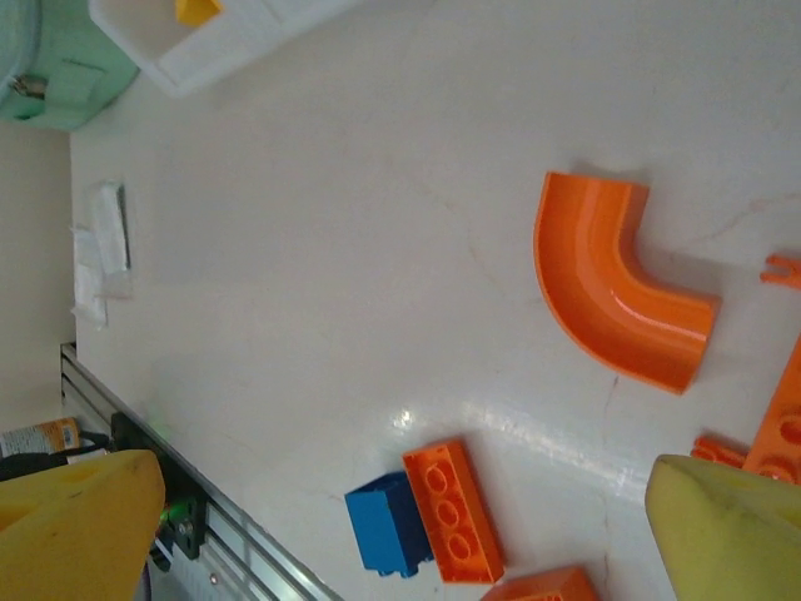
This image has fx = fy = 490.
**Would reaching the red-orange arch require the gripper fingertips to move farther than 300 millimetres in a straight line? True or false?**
False

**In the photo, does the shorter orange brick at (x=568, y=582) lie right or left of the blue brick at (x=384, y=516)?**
Right

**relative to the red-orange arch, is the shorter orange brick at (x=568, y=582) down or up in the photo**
Down

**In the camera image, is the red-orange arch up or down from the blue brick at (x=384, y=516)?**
Up

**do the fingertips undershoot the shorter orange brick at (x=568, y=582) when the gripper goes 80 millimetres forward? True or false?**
False

